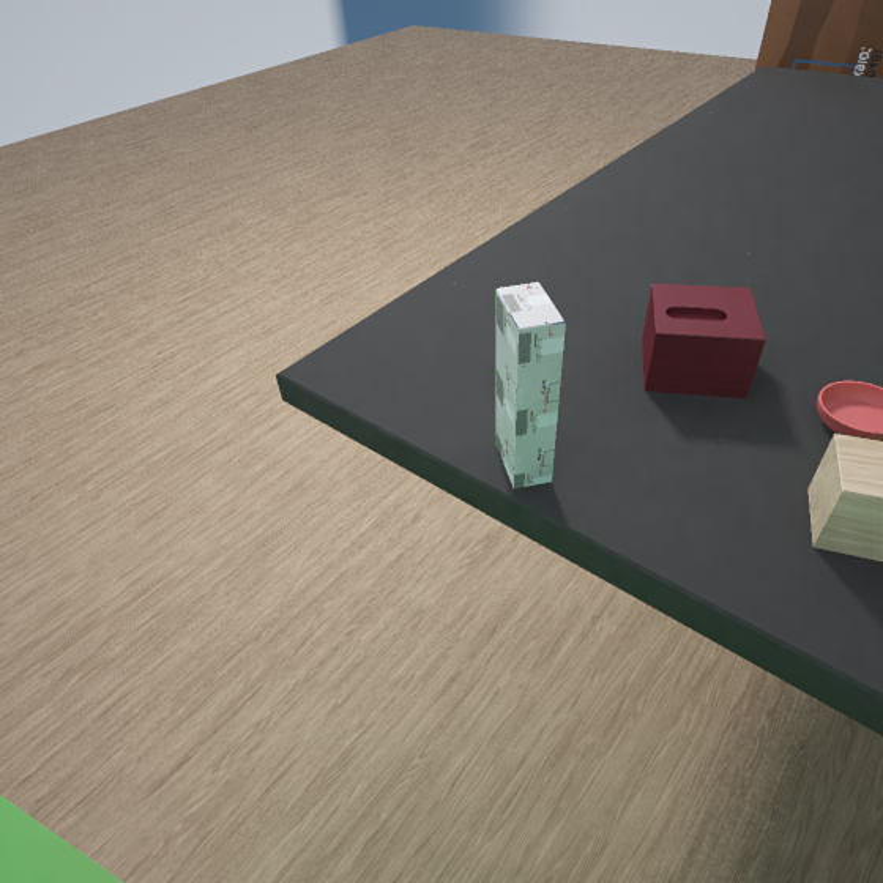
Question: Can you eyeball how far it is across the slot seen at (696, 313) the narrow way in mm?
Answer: 17

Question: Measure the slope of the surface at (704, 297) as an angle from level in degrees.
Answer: 0

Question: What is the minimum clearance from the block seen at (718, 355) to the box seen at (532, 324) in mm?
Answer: 100

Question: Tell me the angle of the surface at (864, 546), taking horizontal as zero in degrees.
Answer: 90

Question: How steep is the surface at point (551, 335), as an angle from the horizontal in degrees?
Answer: 90

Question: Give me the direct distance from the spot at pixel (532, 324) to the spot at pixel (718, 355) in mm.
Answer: 183

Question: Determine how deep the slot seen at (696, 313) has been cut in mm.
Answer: 6

